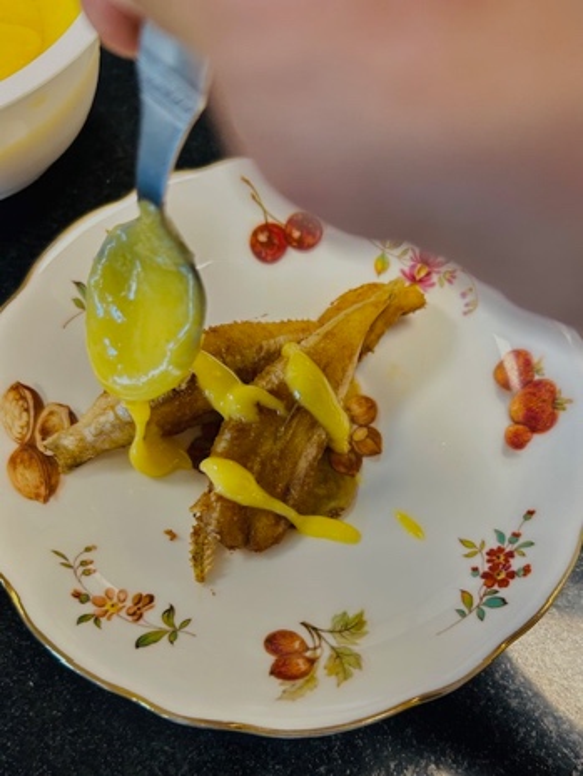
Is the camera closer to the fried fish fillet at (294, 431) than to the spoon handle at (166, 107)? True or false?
False.
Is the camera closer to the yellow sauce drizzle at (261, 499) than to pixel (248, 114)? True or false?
False.
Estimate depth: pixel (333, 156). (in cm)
35.1
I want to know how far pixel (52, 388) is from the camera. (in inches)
21.3
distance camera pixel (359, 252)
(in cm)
56.8
